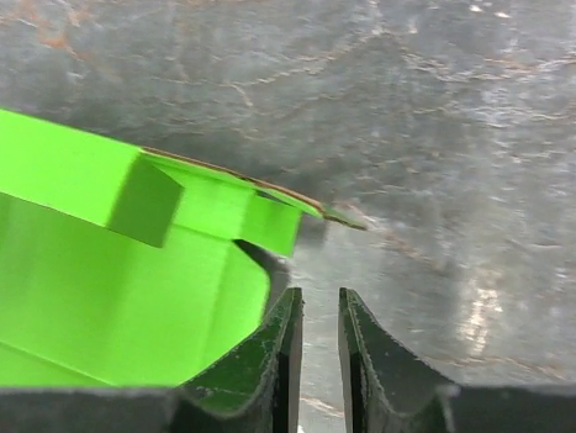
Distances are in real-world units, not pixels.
Query: Point column 8, row 305 and point column 191, row 121: distance?
Result: They're about 13.1 centimeters apart.
Query: What's the range from the camera to point column 8, row 305?
Result: It's roughly 24.6 centimeters from the lens.
Query: What is the depth value of point column 257, row 262?
Result: It's about 21.5 centimeters away.
Query: Distance from camera: which is greater, point column 551, row 25 or point column 12, row 289?
Result: I'd go with point column 12, row 289.
Query: In this photo, does point column 191, row 121 lie less than 30 centimeters from the point the shot was taken from? True or false?
Result: true
Query: Camera-to-point column 220, row 193 range?
Result: Estimated at 21.5 centimeters.
Query: Could you estimate how far point column 271, row 53 is from the camera?
Result: It's 21.1 centimeters away.
